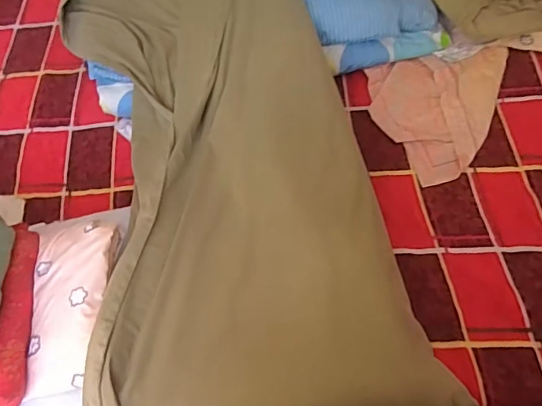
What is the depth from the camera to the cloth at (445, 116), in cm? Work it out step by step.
Edges: (365, 73), (504, 73)
Real span across the view ≈ 34.7 cm
Span in the image = 504 - 365 = 139 px
Focal length ≈ 480 px
Depth = focal length * real span / span in the image = 480 * 34.7 / 139 = 119.8 cm
